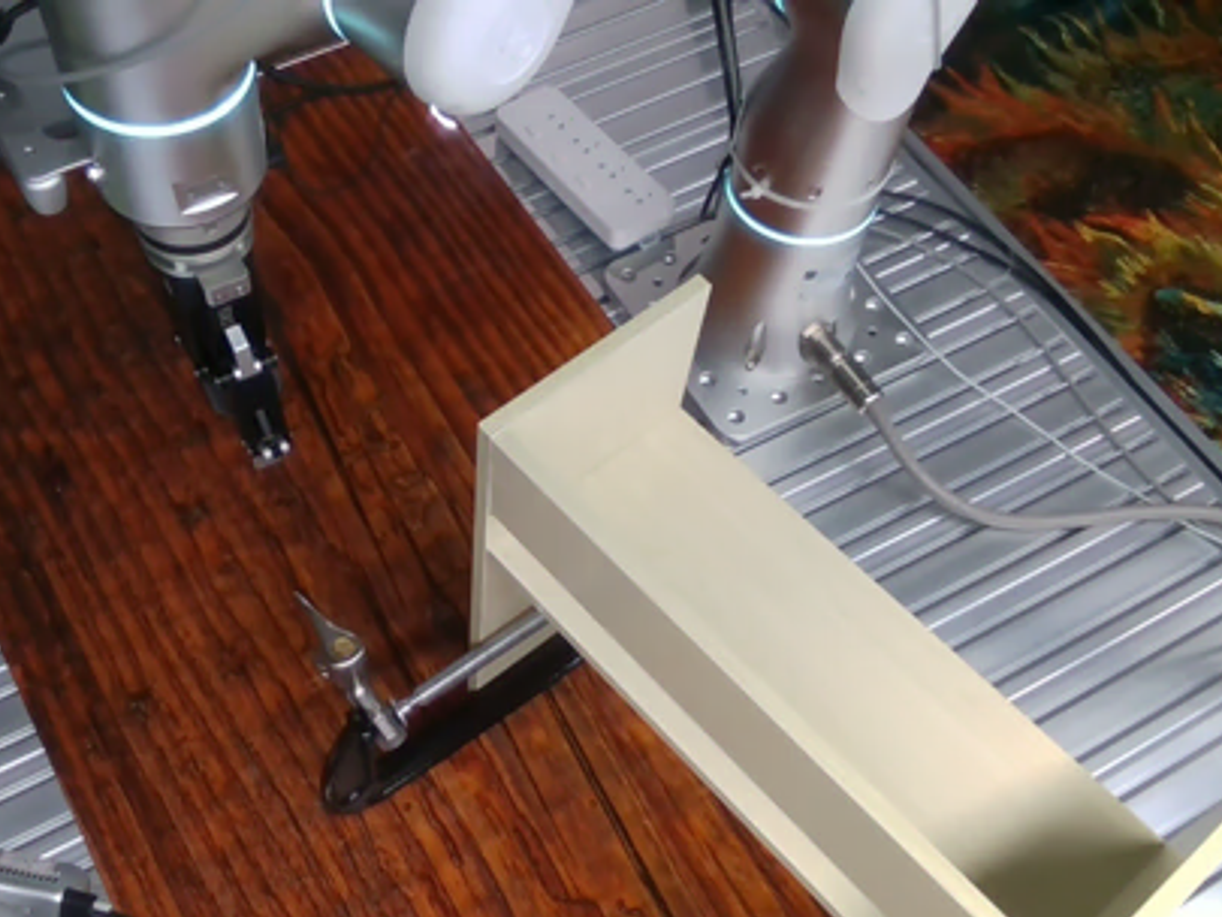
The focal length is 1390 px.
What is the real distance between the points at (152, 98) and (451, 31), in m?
0.157
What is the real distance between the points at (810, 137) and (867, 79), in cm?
7.1
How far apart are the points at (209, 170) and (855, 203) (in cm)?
55.7
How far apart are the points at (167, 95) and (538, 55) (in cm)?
18.5
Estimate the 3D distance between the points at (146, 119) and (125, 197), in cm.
6.7
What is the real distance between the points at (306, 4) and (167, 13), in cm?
7.1
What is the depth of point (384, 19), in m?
0.655
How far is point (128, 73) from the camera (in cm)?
67.4
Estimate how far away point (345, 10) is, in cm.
67.4
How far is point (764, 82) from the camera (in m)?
1.036
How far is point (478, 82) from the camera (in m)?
0.670
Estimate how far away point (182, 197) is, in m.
0.751
